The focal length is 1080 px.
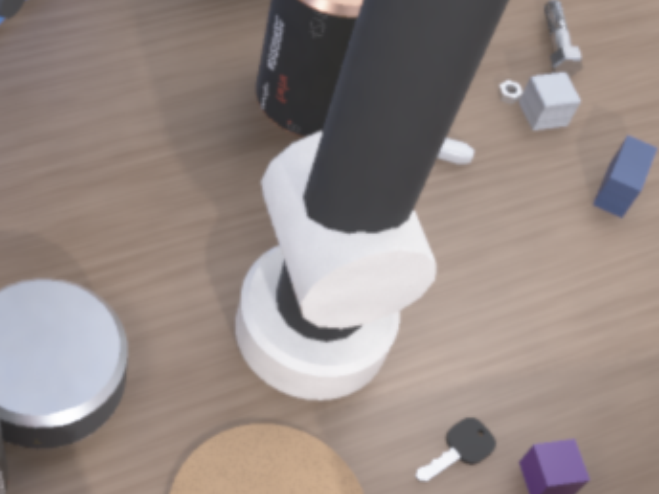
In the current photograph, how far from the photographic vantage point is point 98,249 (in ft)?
1.984

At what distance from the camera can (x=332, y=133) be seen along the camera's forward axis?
447 millimetres

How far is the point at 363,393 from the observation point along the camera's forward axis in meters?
0.584

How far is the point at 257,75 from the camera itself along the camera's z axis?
67.9 cm

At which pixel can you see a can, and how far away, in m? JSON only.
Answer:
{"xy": [313, 22], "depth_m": 0.599}

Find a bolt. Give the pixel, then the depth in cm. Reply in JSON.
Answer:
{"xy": [562, 41], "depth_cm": 74.6}

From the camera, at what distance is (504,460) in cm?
57.7

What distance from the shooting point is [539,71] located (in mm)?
747
